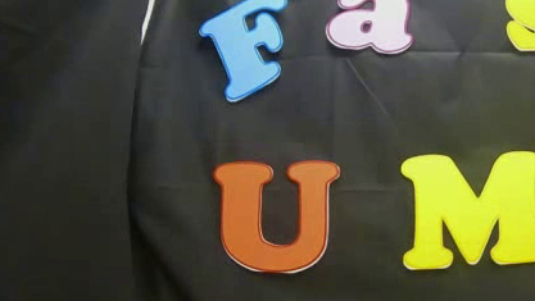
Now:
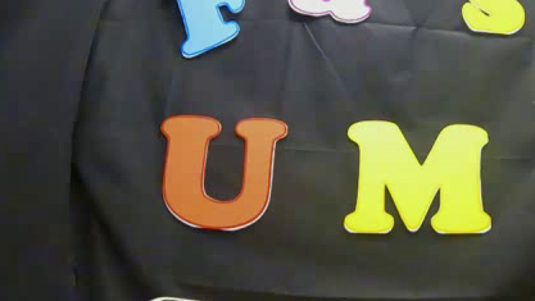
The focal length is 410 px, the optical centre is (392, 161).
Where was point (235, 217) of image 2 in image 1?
[295, 260]
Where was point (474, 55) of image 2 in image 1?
[523, 76]
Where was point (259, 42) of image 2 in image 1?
[302, 81]
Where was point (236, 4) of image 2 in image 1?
[274, 43]
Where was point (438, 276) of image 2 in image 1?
out of view
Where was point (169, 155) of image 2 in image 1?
[225, 203]
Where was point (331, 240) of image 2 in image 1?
[392, 277]
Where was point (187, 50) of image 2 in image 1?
[231, 94]
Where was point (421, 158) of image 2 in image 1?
[477, 189]
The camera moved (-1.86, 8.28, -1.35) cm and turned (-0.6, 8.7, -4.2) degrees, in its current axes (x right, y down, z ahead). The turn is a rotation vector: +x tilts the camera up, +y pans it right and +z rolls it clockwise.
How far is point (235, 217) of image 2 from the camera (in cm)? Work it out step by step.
Same point in image 1: (295, 260)
Lens distortion: too large to triangulate
Depth ~ 88.6 cm
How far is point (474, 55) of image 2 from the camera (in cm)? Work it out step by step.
Same point in image 1: (523, 76)
Lens distortion: too large to triangulate
Depth ~ 101.1 cm
